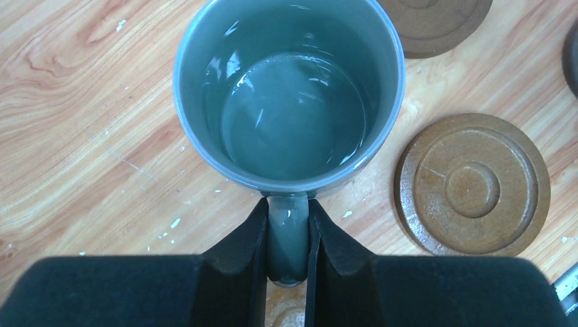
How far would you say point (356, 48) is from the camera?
0.446 ft

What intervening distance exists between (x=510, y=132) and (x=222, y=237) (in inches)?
8.73

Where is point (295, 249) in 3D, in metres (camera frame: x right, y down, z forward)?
(0.000, 0.032, 0.113)

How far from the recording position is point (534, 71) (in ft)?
0.730

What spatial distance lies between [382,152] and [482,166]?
72 mm

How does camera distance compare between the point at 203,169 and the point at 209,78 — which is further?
the point at 203,169

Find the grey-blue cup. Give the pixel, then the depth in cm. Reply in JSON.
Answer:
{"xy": [290, 95], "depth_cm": 15.8}

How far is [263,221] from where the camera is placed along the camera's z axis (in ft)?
0.345

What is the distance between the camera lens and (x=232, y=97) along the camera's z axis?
15.9 cm

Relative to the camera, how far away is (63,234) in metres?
0.210

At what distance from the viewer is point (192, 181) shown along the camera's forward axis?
214 mm

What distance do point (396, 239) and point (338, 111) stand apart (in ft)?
0.377

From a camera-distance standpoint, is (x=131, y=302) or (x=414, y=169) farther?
(x=414, y=169)

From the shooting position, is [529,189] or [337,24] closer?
[337,24]

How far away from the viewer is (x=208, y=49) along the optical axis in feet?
0.420

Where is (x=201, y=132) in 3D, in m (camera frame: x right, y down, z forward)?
(-0.038, -0.014, 0.120)

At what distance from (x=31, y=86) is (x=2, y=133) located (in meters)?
0.040

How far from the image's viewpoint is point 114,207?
21.2 centimetres
